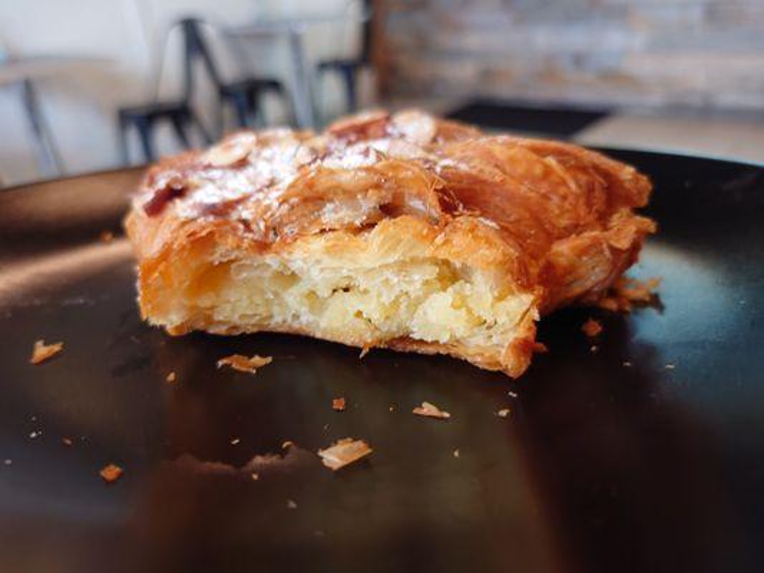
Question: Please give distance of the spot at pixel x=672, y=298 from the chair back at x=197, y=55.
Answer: Approx. 362cm

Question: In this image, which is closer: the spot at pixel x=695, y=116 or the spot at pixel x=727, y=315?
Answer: The spot at pixel x=727, y=315

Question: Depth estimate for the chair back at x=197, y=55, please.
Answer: Approx. 505cm

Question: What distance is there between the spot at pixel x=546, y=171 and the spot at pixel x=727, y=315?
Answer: Approx. 40cm

